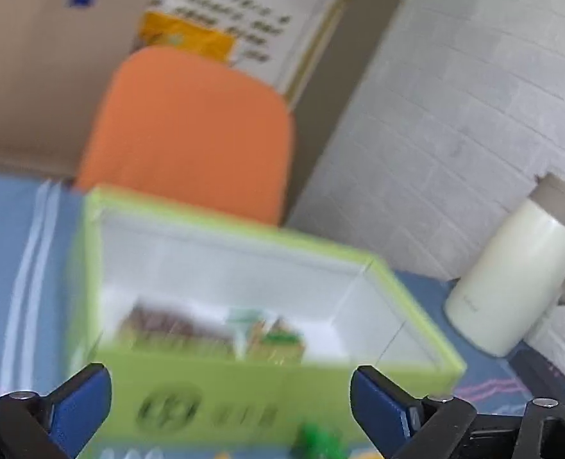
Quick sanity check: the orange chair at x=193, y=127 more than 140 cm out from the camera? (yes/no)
no

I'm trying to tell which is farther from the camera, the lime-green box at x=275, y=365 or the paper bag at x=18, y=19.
the paper bag

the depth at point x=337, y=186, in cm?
120.9 cm

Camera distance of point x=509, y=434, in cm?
8.5 cm

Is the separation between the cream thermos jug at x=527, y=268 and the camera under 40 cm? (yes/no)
no

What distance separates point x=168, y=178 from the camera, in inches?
30.4 in

